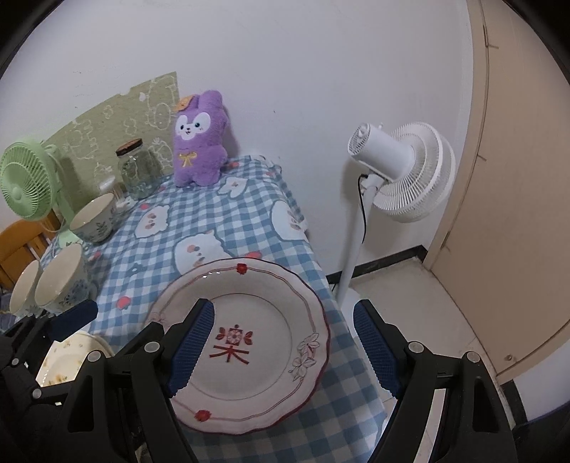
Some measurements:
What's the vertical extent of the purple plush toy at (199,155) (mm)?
It's 178mm tall.
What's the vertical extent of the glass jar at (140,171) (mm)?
It's 129mm tall.
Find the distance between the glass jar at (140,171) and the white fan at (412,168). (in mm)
About 638mm, straight-line.
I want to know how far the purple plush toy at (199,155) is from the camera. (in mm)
I'd estimate 404mm.
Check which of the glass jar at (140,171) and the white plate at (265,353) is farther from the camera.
The glass jar is more distant.
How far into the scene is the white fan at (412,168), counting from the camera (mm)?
About 442mm from the camera.
